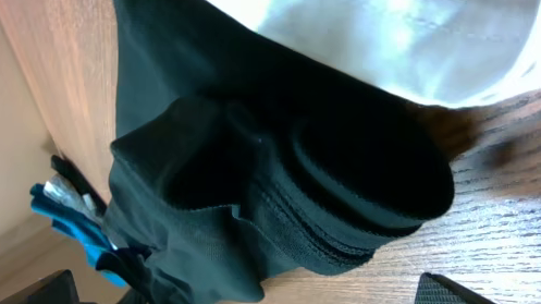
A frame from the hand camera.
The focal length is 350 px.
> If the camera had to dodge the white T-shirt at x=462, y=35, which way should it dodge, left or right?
Left.
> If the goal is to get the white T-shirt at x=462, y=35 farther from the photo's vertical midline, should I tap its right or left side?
Left.
